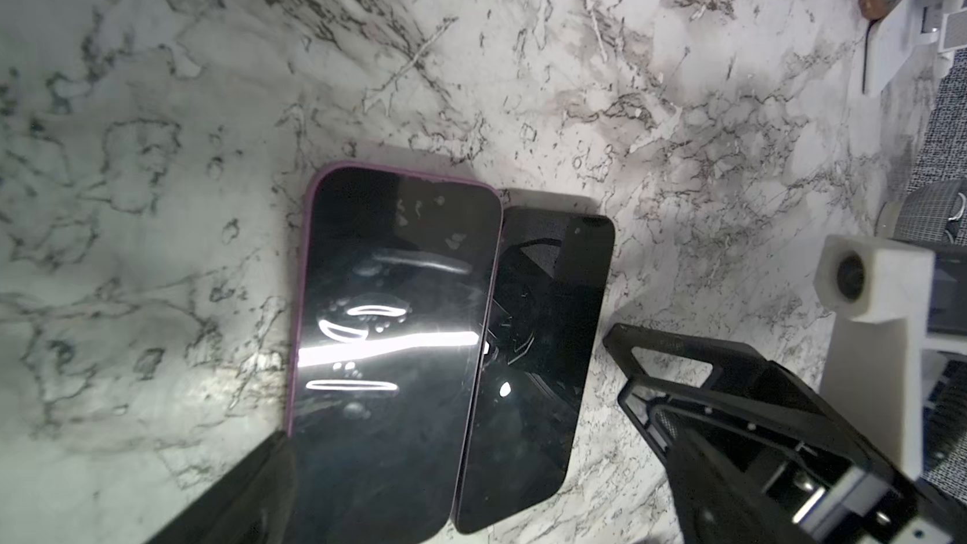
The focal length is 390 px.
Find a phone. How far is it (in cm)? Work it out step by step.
Position in the image: (558, 248)
Endpoints: (510, 515), (562, 213)
Size in the image = √((562 - 510)² + (515 - 213)²) = 306 px
True size ≈ 14.4 cm
Distance = focal length × true size / size in the image = 390 × 14.4 / 306 = 18.4 cm
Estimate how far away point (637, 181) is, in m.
0.211
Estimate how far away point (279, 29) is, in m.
0.110
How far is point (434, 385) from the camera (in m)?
0.152
